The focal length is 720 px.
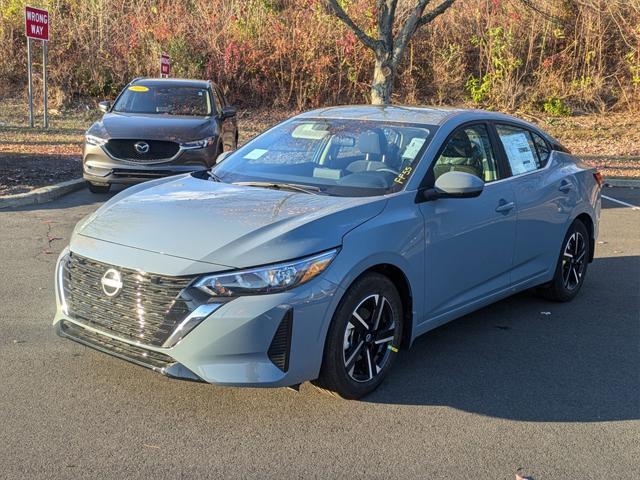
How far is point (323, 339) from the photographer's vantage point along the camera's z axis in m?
3.80

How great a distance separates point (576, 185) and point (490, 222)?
5.28 feet

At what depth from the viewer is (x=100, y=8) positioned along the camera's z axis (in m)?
23.2

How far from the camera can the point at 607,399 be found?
14.2ft

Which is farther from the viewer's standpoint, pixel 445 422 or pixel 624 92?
pixel 624 92

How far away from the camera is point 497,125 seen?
559 cm

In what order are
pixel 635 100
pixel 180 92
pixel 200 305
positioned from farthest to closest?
pixel 635 100
pixel 180 92
pixel 200 305

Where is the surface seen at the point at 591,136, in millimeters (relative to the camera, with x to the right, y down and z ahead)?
(7063, -2692, 18859)

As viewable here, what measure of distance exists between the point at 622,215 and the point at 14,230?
8.13m

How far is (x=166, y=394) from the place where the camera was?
413 cm

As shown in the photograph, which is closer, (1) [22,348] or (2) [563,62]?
(1) [22,348]

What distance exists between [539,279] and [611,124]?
15.8 m

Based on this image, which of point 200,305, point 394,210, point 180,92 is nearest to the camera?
point 200,305

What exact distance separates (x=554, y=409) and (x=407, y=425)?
0.92 meters

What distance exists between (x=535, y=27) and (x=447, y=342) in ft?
61.9

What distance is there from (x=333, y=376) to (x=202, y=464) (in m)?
0.88

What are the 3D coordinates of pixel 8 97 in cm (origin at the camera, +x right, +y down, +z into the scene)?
(-967, -442, 2250)

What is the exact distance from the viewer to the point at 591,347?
521cm

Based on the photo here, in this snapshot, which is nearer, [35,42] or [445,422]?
[445,422]

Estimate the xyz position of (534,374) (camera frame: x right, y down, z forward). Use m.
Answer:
(1.38, 0.86, 4.66)

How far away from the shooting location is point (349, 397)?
4.11 meters

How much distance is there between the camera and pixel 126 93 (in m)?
11.8

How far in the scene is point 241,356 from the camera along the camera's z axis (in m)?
3.62
